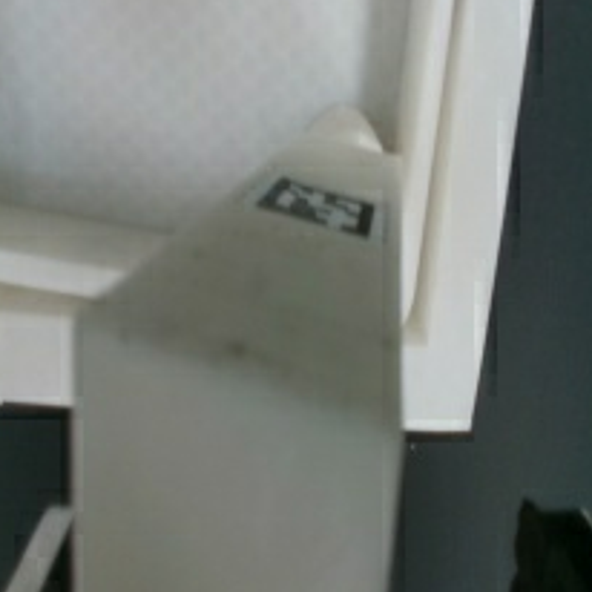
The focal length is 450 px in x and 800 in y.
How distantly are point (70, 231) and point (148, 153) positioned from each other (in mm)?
32

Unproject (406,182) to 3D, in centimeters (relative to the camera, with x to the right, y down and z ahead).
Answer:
(3.8, -2.2, 15.5)

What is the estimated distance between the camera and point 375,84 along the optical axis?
0.553 feet

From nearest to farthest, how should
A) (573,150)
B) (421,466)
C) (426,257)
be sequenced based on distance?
1. (426,257)
2. (573,150)
3. (421,466)

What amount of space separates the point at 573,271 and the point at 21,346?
8.34 inches

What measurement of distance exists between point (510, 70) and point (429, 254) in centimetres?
4.0

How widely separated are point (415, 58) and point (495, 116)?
0.094ft

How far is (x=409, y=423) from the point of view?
0.17m

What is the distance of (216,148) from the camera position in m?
0.17

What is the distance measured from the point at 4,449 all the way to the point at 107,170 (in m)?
0.09

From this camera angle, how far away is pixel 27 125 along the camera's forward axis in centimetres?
16.8

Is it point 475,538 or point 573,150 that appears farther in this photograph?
point 475,538

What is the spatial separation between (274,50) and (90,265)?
0.08 meters

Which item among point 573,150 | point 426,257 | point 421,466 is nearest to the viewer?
point 426,257

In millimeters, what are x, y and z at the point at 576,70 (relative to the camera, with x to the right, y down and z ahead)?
(105, -47, 170)

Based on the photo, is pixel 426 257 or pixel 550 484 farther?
pixel 550 484

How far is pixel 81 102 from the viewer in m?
0.17

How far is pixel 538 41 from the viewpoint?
0.549 feet

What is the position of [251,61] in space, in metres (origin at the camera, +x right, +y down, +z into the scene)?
(-0.016, -0.048, 0.165)

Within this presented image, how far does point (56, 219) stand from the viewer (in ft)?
0.56

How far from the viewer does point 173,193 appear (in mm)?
175

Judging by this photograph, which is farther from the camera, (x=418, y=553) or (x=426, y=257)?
(x=418, y=553)

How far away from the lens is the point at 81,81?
16.5 centimetres
